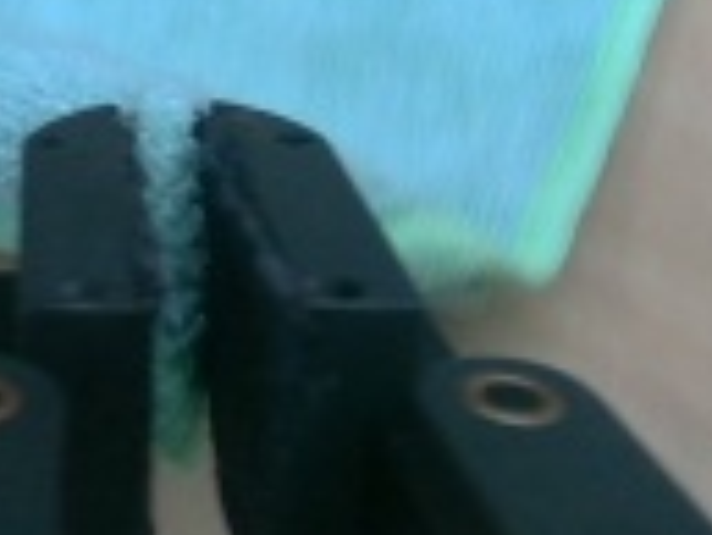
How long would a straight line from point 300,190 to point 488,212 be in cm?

10.4 centimetres.

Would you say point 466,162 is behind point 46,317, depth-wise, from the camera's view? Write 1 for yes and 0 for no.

1

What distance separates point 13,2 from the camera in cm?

21.6 centimetres.

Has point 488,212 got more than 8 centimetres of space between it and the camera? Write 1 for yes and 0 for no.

1

